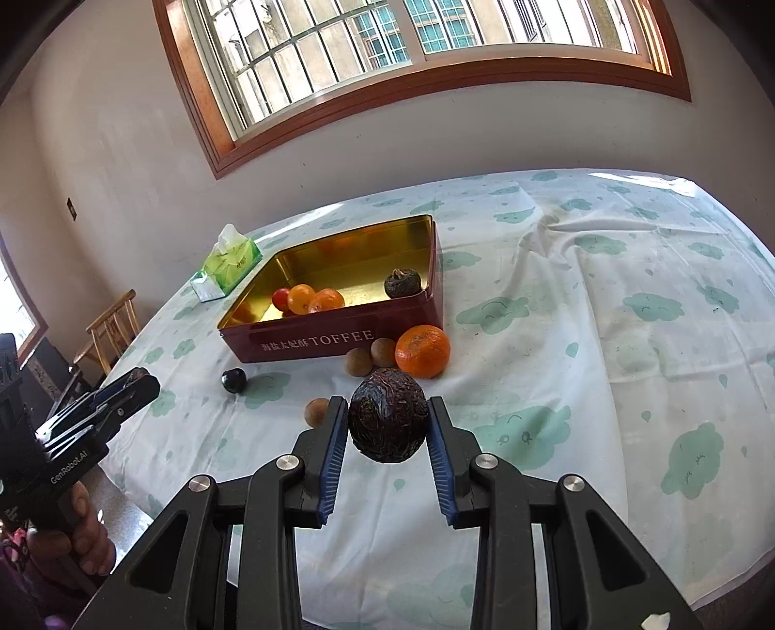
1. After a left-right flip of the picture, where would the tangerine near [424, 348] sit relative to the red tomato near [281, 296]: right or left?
left
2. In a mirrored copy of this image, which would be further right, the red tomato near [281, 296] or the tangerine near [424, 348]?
the red tomato
